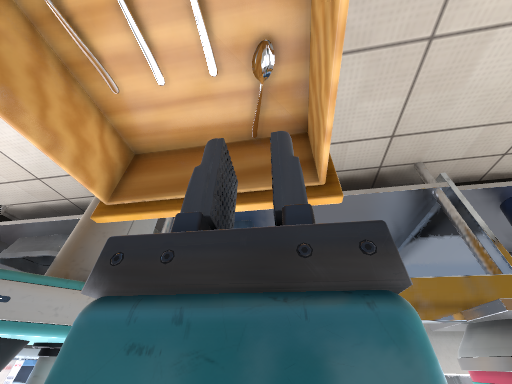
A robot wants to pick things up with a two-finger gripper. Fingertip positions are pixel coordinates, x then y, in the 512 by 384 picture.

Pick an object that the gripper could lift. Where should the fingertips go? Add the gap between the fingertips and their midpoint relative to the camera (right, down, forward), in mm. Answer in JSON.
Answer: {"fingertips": [[249, 96], [268, 97]], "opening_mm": 27, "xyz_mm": [5, -135, 296]}

